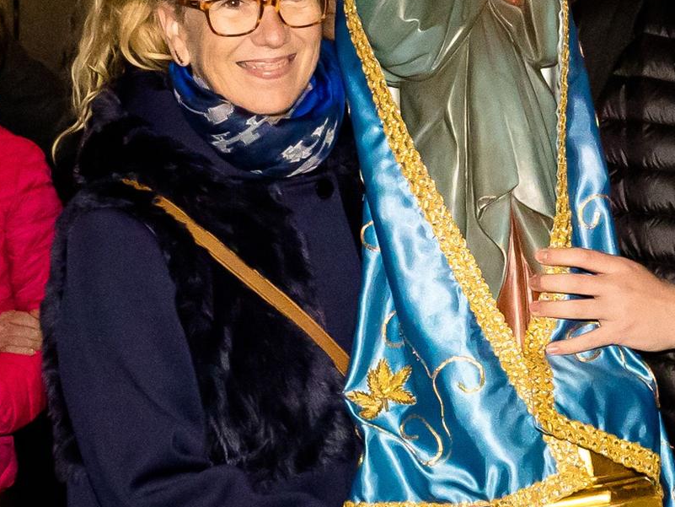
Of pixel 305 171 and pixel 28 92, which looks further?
pixel 28 92

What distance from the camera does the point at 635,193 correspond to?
3.03 metres

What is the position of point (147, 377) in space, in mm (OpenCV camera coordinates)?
(-274, 179, 2696)

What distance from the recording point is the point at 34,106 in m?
5.07

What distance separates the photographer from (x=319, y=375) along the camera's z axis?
112 inches

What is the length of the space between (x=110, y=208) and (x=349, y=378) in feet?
1.44

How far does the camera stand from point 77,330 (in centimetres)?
274

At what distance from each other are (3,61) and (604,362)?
247cm

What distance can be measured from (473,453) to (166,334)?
49 centimetres

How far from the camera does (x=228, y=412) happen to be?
276 cm

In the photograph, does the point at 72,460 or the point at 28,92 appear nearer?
the point at 72,460

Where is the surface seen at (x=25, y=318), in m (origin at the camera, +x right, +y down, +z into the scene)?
(-0.75, 0.16, 4.49)

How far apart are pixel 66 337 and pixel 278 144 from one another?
1.44ft

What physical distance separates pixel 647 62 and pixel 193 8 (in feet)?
2.52

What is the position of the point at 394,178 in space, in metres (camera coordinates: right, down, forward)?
(0.09, -0.12, 2.83)

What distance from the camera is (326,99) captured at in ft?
9.60

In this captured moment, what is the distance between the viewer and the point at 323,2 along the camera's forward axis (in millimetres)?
2955

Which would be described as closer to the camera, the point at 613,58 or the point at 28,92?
the point at 613,58

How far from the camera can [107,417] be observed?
2704mm

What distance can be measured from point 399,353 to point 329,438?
0.18 m

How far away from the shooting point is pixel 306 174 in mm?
2952
